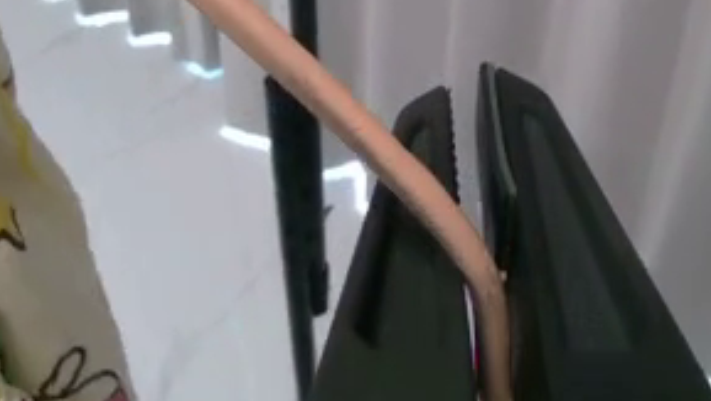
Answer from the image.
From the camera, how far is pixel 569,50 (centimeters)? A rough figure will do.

117 cm

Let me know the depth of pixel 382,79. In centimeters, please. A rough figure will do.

148 cm

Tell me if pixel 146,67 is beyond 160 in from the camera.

No

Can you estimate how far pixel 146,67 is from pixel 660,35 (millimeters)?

1342 mm

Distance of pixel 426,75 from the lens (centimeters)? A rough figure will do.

140 cm

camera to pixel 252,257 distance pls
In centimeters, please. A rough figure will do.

155 cm

